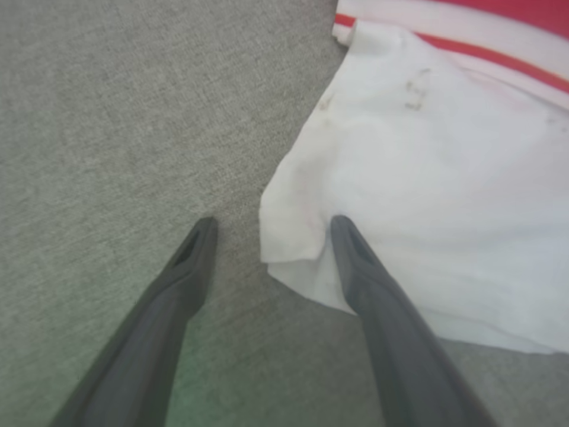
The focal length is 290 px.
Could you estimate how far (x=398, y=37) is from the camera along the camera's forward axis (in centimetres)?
10.2

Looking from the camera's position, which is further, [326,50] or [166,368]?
[326,50]

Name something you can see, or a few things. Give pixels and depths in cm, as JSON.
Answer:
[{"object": "sleeve", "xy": [442, 236], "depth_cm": 9.9}]

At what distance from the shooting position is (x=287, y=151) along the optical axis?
4.14 inches

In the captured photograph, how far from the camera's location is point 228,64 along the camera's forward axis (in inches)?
4.43

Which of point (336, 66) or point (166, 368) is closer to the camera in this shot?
point (166, 368)

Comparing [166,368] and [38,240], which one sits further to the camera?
[38,240]

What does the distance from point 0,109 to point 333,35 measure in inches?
5.42

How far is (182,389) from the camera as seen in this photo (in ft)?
0.297

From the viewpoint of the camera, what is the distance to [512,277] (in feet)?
0.322

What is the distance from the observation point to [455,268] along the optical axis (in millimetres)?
99

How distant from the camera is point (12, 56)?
0.116 m

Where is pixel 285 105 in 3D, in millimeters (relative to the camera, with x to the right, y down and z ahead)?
(0, -41, 109)

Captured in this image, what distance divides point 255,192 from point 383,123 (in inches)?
2.11

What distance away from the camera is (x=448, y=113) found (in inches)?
4.04

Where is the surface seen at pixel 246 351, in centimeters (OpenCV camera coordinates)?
(-1.2, 4.4, 9.3)

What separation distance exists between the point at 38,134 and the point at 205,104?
65 mm

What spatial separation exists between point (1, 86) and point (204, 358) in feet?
0.444
